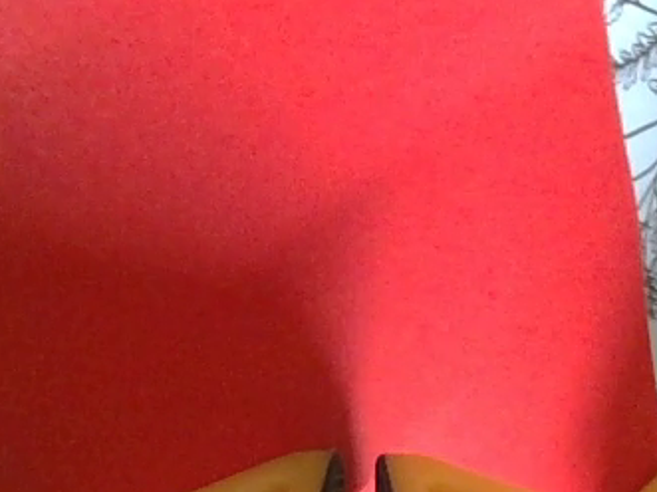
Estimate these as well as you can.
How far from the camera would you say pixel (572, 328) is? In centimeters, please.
That's 11.6 cm.
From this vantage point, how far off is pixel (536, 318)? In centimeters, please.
I'd estimate 11.0 cm.
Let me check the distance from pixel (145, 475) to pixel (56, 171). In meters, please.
I get 0.033 m.
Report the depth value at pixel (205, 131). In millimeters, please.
Maybe 73 mm.
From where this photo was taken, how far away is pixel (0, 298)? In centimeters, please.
About 6.6 cm from the camera.
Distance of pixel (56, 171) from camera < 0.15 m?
yes
